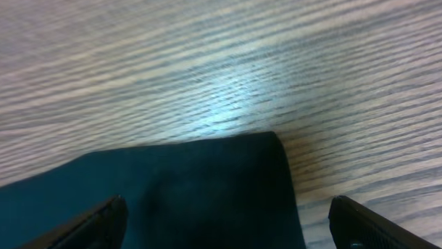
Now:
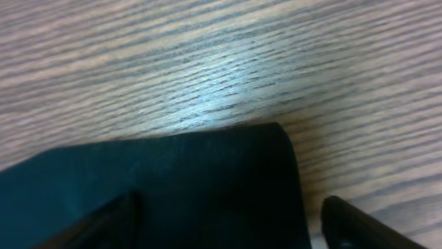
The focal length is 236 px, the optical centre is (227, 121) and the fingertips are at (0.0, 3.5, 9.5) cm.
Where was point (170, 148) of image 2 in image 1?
[186, 153]
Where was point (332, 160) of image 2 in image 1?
[320, 163]
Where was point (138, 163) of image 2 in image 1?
[160, 165]
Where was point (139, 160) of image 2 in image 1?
[160, 162]
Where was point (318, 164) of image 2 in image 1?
[308, 166]
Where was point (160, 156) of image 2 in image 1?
[178, 159]
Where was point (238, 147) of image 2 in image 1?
[241, 152]
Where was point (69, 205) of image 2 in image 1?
[103, 199]
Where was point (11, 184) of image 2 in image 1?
[57, 182]
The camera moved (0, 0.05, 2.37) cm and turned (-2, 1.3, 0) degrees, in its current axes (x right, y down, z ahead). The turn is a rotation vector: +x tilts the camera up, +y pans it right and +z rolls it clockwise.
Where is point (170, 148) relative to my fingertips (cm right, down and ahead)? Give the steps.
In image 1: (186, 153)
Lens distortion: small
Corrected for the turn = (186, 153) rotated by (2, -1.3, 0) degrees = (181, 145)
Parallax in x = 181 - 170 = 11 px
Pixels from centre = 181 - 227 = -46 px
Depth = (focal length · move right - pixels from centre · move ahead) / parallax = (236 · 0 - (-46) · 2.37) / 11 = (0 - (-109.02)) / 11 = 109.02 / 11 = 9.9 cm
Right of the camera = (x - centre x) · depth / focal length = (170 - 227) · 9.9 / 236 = -2.4 cm
Down from the camera = (y - centre y) · depth / focal length = (148 - 121) · 9.9 / 236 = 1.1 cm
Offset = (right, down, depth) - fingertips = (-2.4, 1.1, 9.9) - (0.0, 3.5, 9.5) = (-2.4, -2.4, 0.4) cm
Between the fingers? no
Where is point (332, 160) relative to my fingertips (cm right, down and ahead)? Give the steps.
In image 1: (320, 163)
Lens distortion: small
Corrected for the turn = (320, 163) rotated by (2, -1.3, 0) degrees = (313, 154)
Parallax in x = 313 - 332 = -19 px
Pixels from centre = 313 - 227 = 86 px
Depth = (focal length · move right - pixels from centre · move ahead) / parallax = (236 · 0 - 86 · 2.37) / (-19) = (0 - 203.82) / (-19) = -203.82 / (-19) = 10.7 cm
Right of the camera = (x - centre x) · depth / focal length = (332 - 227) · 10.7 / 236 = 4.8 cm
Down from the camera = (y - centre y) · depth / focal length = (160 - 121) · 10.7 / 236 = 1.8 cm
Offset = (right, down, depth) - fingertips = (4.8, 1.8, 10.7) - (0.0, 3.5, 9.5) = (4.8, -1.7, 1.2) cm
Between the fingers? no
